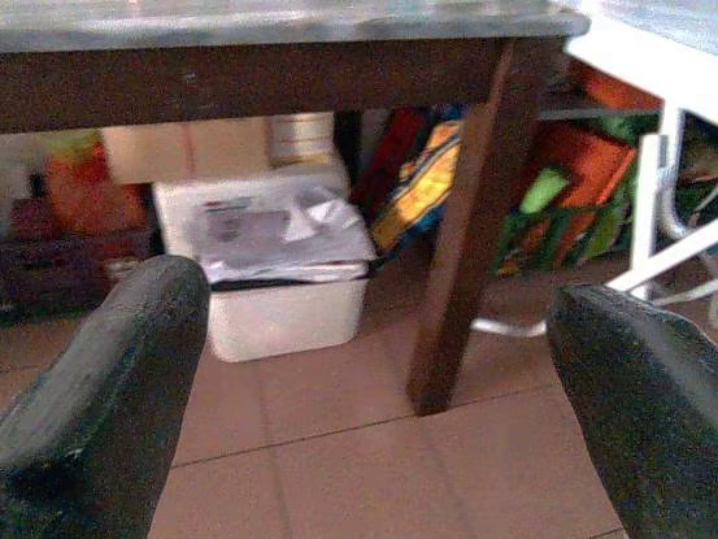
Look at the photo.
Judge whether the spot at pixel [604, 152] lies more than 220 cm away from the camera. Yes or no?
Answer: no
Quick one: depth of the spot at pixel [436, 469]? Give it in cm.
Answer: 89.8
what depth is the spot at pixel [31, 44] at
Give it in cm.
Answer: 38.3
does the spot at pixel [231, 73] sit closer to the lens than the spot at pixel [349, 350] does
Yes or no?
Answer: yes
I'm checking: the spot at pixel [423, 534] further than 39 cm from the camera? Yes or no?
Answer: yes
